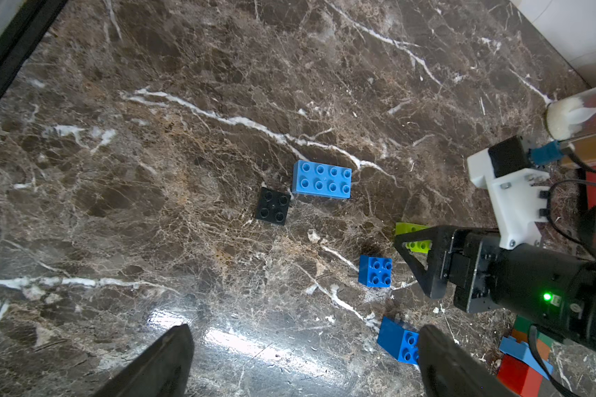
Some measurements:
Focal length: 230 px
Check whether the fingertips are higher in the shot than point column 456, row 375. yes
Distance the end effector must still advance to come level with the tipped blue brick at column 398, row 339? 10.5 centimetres
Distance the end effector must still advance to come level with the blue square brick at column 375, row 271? 14.5 centimetres
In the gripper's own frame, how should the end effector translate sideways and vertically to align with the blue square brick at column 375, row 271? right by 8.5 centimetres / down by 9.5 centimetres
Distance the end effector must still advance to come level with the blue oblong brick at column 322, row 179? 17.6 centimetres
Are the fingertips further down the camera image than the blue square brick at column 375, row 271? yes
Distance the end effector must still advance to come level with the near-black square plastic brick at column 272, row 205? 14.8 centimetres
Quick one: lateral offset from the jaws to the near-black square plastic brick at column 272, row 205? left by 2.9 centimetres
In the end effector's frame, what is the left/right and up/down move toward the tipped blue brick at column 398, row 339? right by 10.8 centimetres / down by 15.2 centimetres
